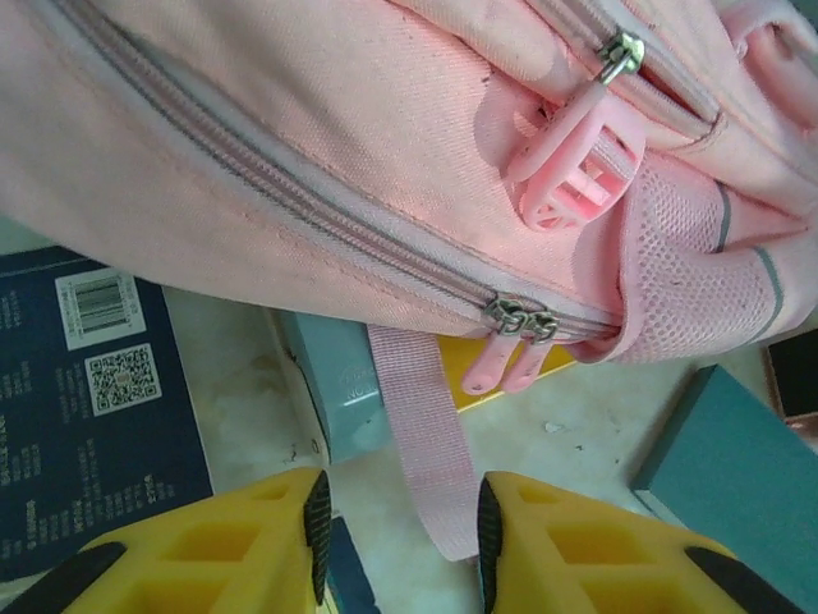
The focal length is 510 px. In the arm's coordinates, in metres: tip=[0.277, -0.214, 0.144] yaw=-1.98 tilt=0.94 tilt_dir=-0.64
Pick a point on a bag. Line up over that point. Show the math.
Bag: pixel (320, 115)
Going straight down, the gripper lands at: (317, 523)
Gap right in the image ≈ -0.023 m
Gap up in the image ≈ 0.079 m
Image right, in the arm's axes = (cos(yaw), sin(yaw)) = (cos(-1.98), sin(-1.98)) = (-0.398, -0.917)
Image up, in the arm's axes = (-sin(yaw), cos(yaw)) = (0.917, -0.398)
Move = gap right * image right + gap up * image up = -0.023 * (-0.398, -0.917) + 0.079 * (0.917, -0.398) = (0.082, -0.010) m
New position = tip + move = (0.277, -0.214) + (0.082, -0.010) = (0.359, -0.224) m
Length of the move = sqrt(0.082^2 + (-0.010)^2) = 0.083 m
Lined up already (within 0.02 m)? 0.083 >= 0.02, so no
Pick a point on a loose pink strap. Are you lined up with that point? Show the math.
Loose pink strap: pixel (422, 435)
Going straight down, the gripper lands at: (317, 523)
Gap right in the image ≈ 0.029 m
Gap up in the image ≈ 0.028 m
Image right, in the arm's axes = (cos(yaw), sin(yaw)) = (cos(-1.98), sin(-1.98)) = (-0.398, -0.917)
Image up, in the arm's axes = (-sin(yaw), cos(yaw)) = (0.917, -0.398)
Move = gap right * image right + gap up * image up = 0.029 * (-0.398, -0.917) + 0.028 * (0.917, -0.398) = (0.014, -0.038) m
New position = tip + move = (0.277, -0.214) + (0.014, -0.038) = (0.291, -0.252) m
Length of the move = sqrt(0.014^2 + (-0.038)^2) = 0.040 m
Lined up (within 0.02 m)? 0.040 >= 0.02, so no
